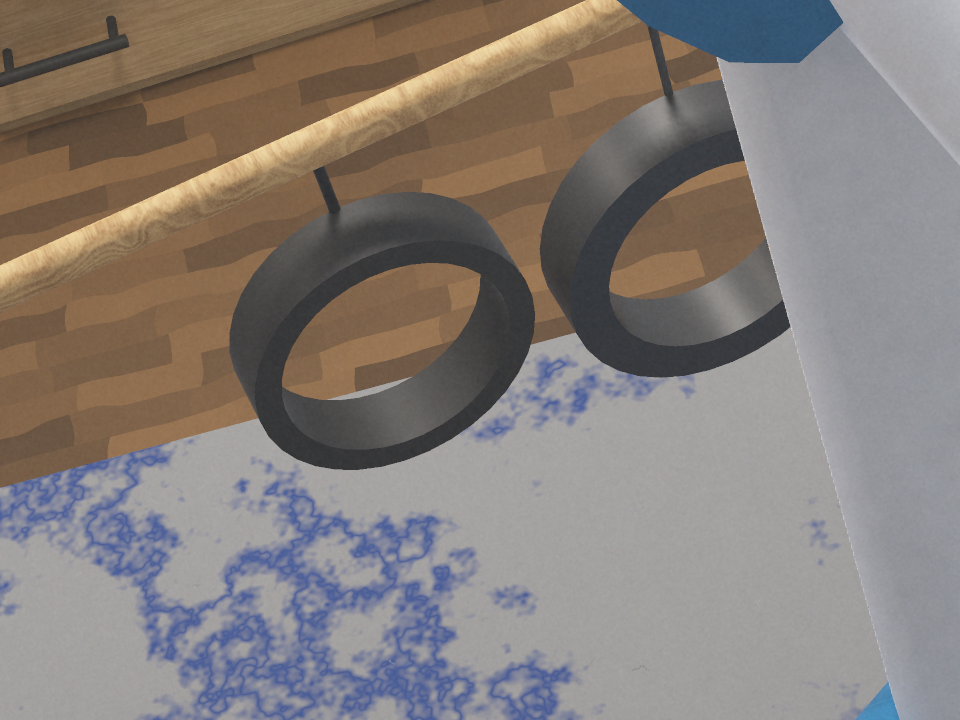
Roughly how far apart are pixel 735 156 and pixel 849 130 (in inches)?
10.44

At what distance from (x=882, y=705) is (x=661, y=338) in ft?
0.49

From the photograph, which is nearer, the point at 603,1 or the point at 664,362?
the point at 603,1

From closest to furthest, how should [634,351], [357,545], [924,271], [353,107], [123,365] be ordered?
[924,271]
[353,107]
[634,351]
[357,545]
[123,365]

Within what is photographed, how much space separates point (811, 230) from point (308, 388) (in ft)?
4.74

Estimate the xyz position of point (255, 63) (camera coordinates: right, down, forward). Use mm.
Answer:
(-182, -240, 2314)

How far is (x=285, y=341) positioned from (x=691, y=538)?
329 millimetres

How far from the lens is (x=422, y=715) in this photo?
1.12 m

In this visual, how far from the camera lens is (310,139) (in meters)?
0.84

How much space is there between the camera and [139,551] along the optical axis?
1206 millimetres

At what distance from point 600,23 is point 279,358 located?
0.458 feet

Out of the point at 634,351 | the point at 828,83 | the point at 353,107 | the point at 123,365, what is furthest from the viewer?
the point at 123,365

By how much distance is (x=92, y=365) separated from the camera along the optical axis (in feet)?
7.02

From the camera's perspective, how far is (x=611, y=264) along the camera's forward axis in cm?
89.1

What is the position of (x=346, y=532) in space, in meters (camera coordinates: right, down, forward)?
(-0.056, 0.072, 1.188)

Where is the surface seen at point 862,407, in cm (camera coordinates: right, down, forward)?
(9.3, 1.2, 69.3)

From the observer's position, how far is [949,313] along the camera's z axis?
0.66 meters

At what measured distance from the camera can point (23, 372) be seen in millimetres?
2152

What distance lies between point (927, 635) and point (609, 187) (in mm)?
189

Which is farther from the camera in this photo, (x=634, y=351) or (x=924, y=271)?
(x=634, y=351)

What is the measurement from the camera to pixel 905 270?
25.48 inches

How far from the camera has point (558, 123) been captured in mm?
2193
